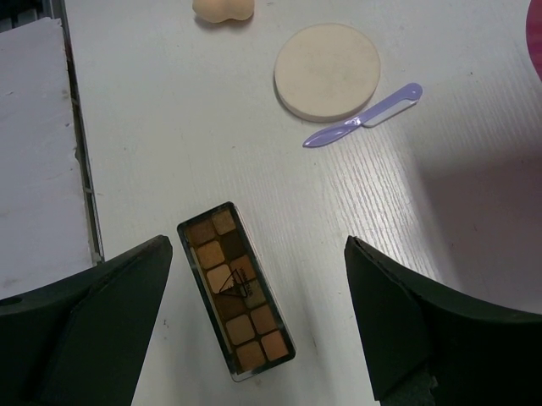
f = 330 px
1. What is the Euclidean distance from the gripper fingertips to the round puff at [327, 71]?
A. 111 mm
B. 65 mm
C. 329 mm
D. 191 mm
D.
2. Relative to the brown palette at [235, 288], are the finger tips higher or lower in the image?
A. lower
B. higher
B.
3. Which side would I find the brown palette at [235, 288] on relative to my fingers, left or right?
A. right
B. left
B.
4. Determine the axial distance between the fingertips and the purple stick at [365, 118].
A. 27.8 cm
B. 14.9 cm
B.
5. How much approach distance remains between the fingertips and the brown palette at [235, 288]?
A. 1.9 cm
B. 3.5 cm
B.
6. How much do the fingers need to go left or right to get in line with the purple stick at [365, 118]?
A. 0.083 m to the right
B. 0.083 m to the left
A.
